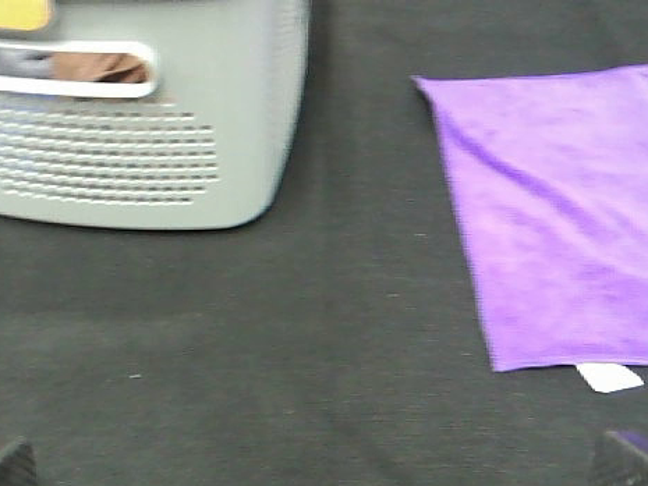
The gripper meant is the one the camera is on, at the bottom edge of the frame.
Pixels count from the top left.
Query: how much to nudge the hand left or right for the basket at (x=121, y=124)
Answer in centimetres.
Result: Measured left/right from the fingertips, the basket at (x=121, y=124) sits 11.3 cm to the left.
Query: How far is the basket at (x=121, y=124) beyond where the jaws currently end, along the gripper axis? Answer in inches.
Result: The forward offset of the basket at (x=121, y=124) from the gripper's fingertips along the tool axis is 13.1 in.
